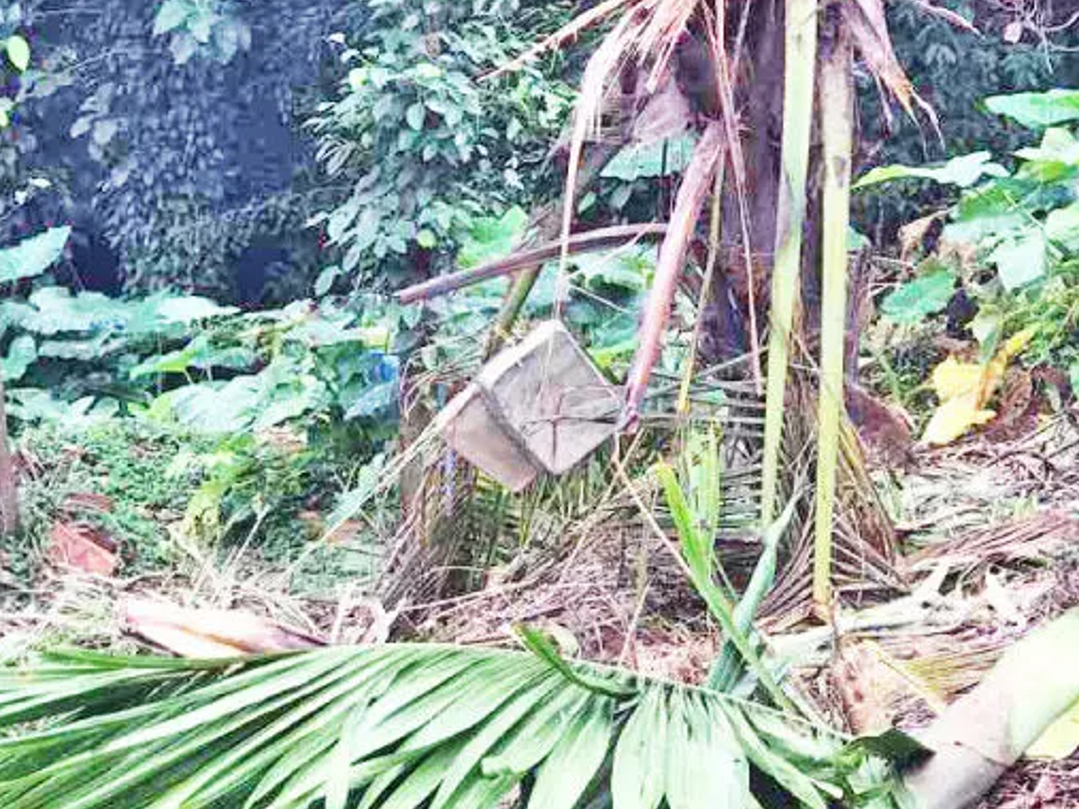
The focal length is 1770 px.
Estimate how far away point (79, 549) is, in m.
4.37
